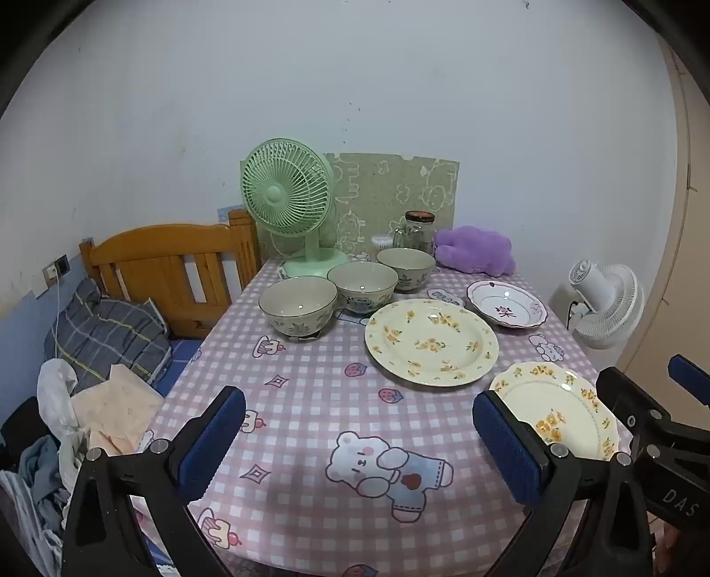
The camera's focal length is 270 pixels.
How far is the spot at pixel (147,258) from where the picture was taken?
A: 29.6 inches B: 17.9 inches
A
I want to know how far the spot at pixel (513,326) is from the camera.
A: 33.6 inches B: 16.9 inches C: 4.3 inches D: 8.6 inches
B
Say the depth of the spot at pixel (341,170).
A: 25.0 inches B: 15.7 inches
A
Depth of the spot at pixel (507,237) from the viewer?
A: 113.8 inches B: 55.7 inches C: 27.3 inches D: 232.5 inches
C
